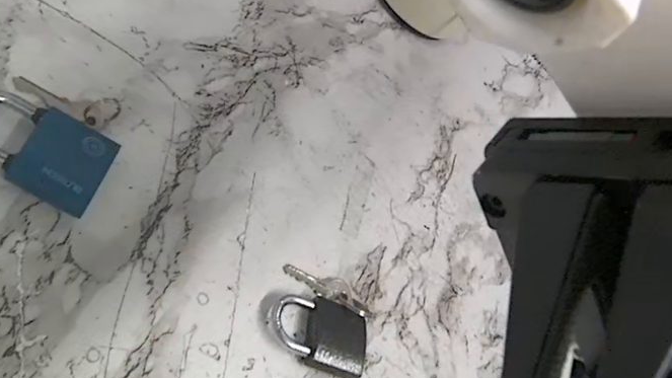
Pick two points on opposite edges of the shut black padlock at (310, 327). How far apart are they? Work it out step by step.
True size ~ 4.8 cm
Edges: (273, 313), (365, 348)
Apparent size = sqrt((365 - 273)**2 + (348 - 313)**2) = 98 px
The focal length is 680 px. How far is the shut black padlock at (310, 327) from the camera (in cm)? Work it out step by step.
Distance = focal length * true size / apparent size = 680 * 4.8 / 98 = 33.3 cm
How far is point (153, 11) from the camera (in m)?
0.382
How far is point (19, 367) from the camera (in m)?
0.253
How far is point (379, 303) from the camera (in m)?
0.371
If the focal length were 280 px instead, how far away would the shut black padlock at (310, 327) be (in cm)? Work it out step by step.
Distance = focal length * true size / apparent size = 280 * 4.8 / 98 = 13.7 cm
